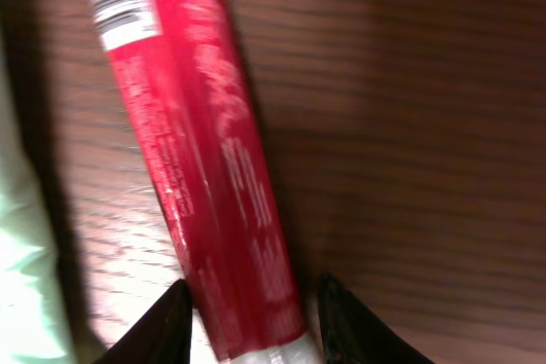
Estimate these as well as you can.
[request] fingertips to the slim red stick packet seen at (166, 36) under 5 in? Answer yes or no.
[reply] Yes
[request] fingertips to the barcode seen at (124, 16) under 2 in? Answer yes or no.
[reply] No
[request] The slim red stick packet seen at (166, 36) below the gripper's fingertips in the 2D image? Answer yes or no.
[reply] No
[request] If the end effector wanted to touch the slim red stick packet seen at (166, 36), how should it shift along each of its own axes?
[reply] 0.8 in left, 2.8 in up, 0.6 in forward
